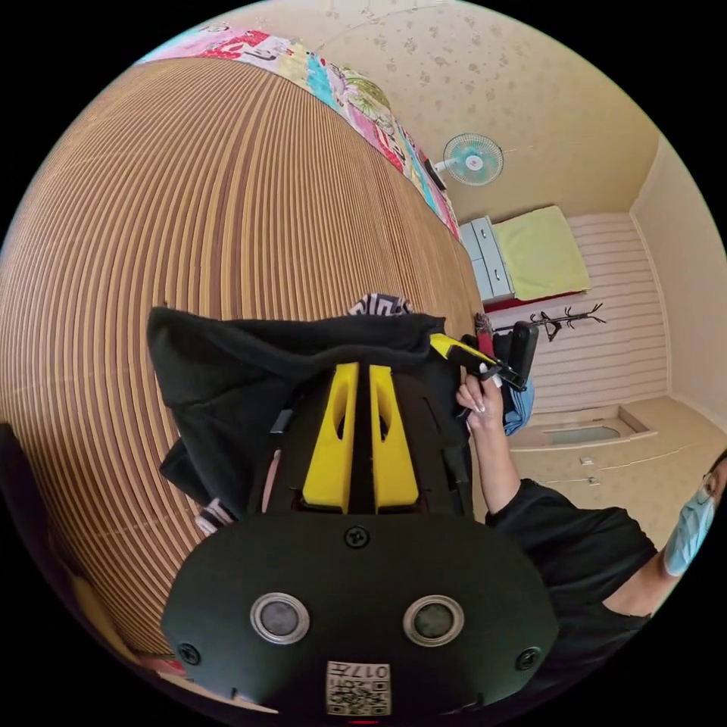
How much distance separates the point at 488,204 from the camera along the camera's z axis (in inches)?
64.15

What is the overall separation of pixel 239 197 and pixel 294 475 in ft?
0.855

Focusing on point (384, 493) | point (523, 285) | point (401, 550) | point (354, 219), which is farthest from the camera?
point (523, 285)

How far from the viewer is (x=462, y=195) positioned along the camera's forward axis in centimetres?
152.0

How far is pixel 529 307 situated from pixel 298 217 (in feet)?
9.354

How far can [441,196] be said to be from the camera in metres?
1.073

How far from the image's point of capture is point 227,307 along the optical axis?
154mm

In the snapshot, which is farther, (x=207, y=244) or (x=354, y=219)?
(x=354, y=219)

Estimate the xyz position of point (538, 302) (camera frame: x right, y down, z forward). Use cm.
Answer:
(208.9, -82.1, 199.4)

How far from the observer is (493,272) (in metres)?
1.928

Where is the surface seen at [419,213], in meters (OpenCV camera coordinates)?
(0.200, -0.572, 0.638)

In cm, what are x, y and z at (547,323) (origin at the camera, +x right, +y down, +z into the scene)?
(215.7, -55.2, 193.0)

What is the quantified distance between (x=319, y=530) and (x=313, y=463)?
26 millimetres

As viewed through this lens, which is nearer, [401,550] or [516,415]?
[401,550]

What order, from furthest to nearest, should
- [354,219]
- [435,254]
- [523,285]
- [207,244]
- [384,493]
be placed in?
1. [523,285]
2. [435,254]
3. [354,219]
4. [207,244]
5. [384,493]

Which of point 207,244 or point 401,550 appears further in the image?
point 207,244

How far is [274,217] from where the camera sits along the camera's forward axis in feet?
0.631

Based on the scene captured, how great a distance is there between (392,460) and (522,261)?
2.743 m

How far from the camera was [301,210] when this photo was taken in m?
0.224

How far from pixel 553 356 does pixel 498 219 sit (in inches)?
71.07

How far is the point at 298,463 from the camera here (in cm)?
7.0

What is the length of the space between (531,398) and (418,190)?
100.7 centimetres

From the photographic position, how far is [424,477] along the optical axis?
0.218 ft
